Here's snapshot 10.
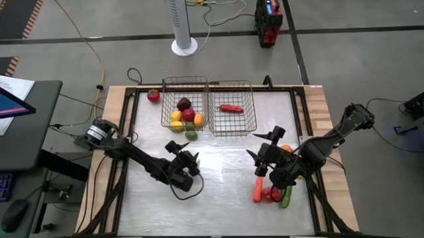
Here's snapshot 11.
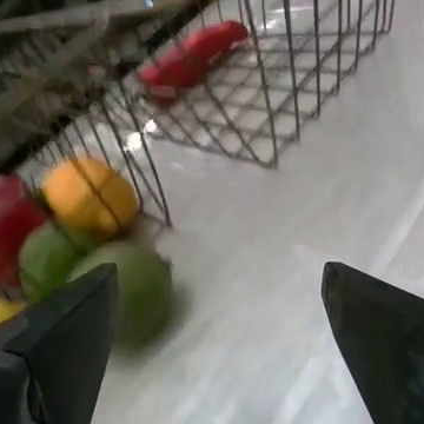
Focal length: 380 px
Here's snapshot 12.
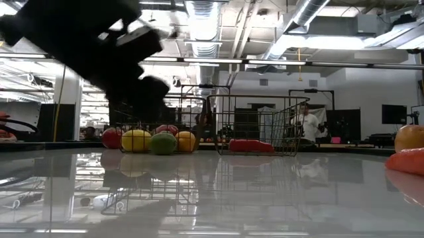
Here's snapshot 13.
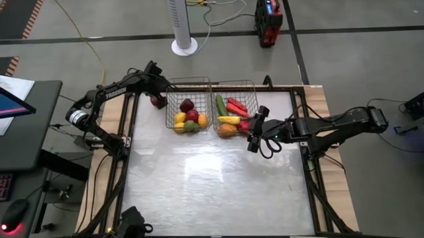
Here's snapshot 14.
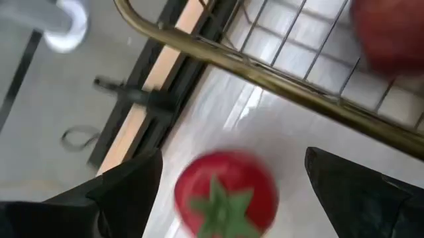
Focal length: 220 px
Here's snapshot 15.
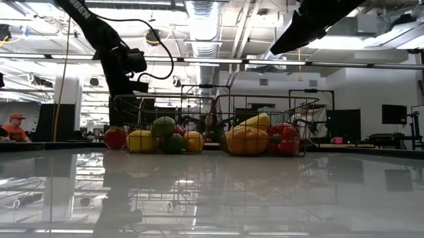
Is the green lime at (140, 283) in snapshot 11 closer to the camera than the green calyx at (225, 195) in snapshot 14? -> No.
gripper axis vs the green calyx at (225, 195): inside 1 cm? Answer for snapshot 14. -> No.
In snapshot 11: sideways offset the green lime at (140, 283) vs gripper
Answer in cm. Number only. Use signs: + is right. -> -3.1
